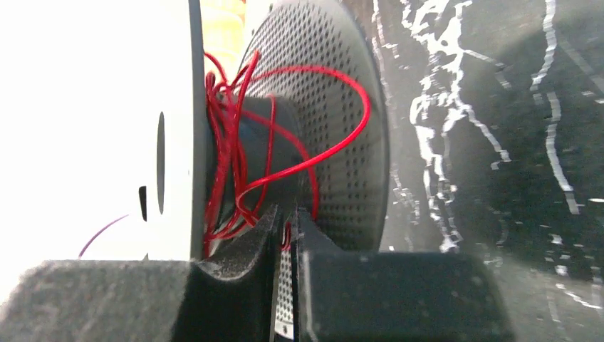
Quick one: point (429, 173) nearer the lens than point (473, 53)?
no

Distance from camera to point (248, 288): does it exceed 12 cm?
no

Distance of point (75, 115) from the lens? Report lengths in centimeters.
From the lens, point (75, 115) is about 71 cm away.

Check whether the distance from the camera to point (586, 234) exceeds 24 cm.
no

Work out how far point (555, 210) is from the camera's viewpoint. Report lengths in centimeters.
Along the camera's viewing axis, point (555, 210) is 14 cm out.

What distance separates point (7, 152) from the camera? Report lengths in centimeters.
The camera is separated from point (7, 152) by 68 cm.

Can you measure point (586, 234) to point (429, 173)? Report lengths in centimeters.
distance from point (586, 234) to point (429, 173) is roughly 10 cm

Could you tell me how far apart point (75, 115) and point (555, 210) really are? Report lengths in centimeters.
The distance separating point (75, 115) and point (555, 210) is roughly 88 cm.

